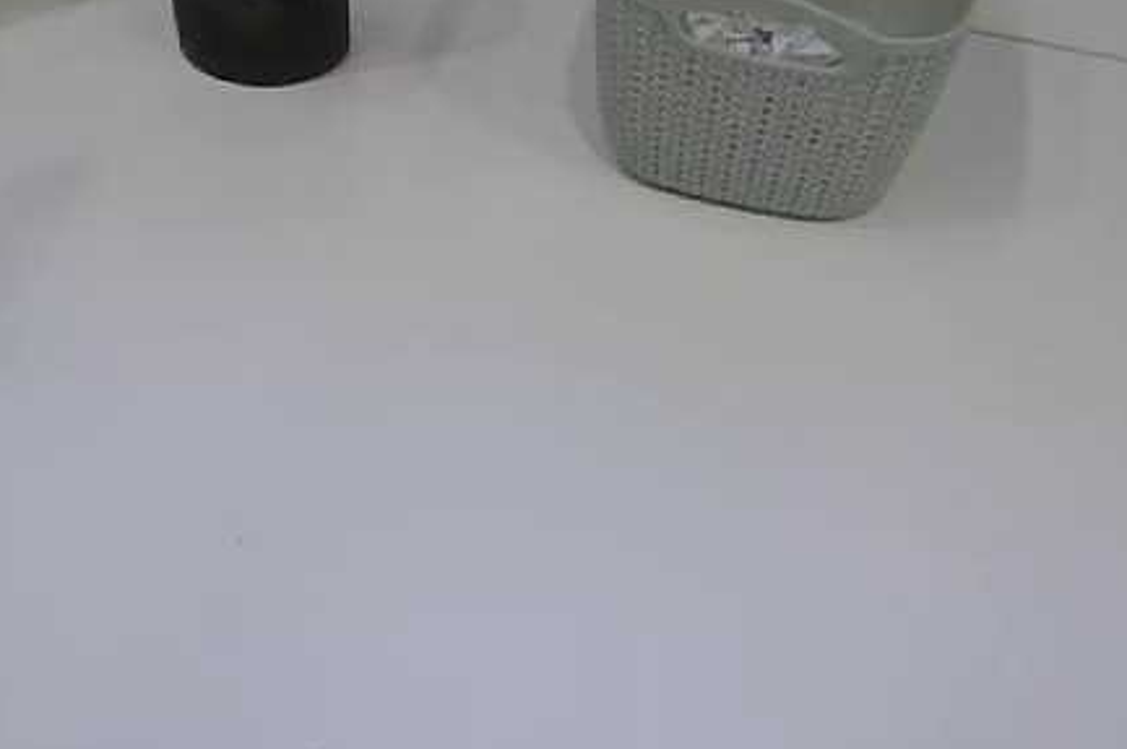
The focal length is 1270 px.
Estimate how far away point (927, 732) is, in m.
0.393
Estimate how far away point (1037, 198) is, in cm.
57.8
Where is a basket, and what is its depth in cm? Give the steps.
Pixel: (774, 136)
Endpoints: (599, 93), (938, 93)
Size in pixels = 938 - 599 = 339 px
Actual size ~ 13.6 cm
Distance from the camera = focal length * actual size / size in pixels = 1270 * 13.6 / 339 = 50.9 cm
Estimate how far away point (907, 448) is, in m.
0.470
